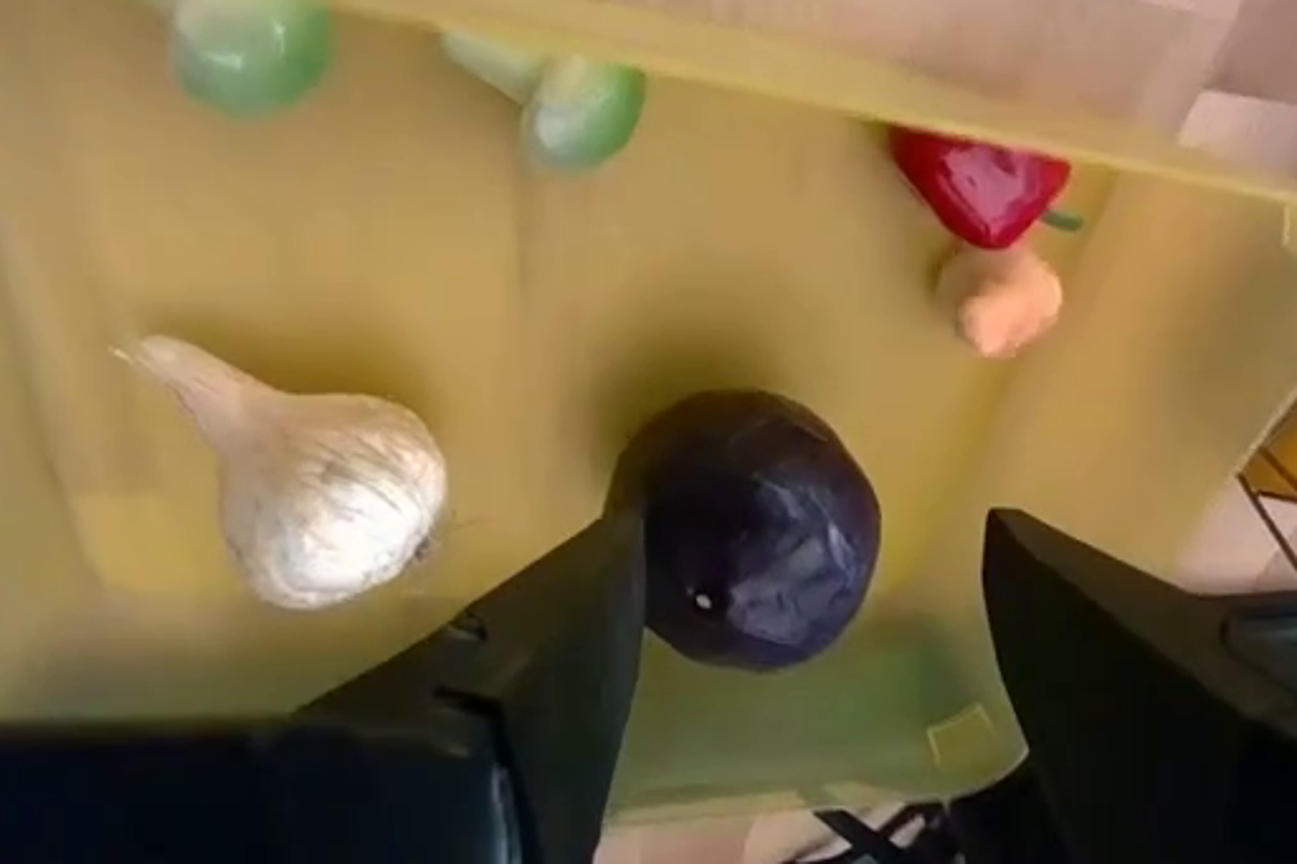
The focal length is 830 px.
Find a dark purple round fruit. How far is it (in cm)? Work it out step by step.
Pixel: (756, 533)
Endpoints: (705, 394), (797, 665)
Size in the image = √((797 - 705)² + (665 - 394)²) = 286 px
Physical size ≈ 7.2 cm
Depth = focal length × physical size / size in the image = 830 × 7.2 / 286 = 20.9 cm
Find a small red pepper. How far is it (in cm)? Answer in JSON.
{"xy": [984, 181], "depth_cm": 17.7}
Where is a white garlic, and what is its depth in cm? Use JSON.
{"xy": [322, 500], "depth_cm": 17.3}
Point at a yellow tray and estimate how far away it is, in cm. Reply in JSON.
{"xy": [1212, 333], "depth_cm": 18.4}
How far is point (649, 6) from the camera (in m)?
0.16
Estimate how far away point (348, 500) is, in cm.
17.4
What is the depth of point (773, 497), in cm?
19.2
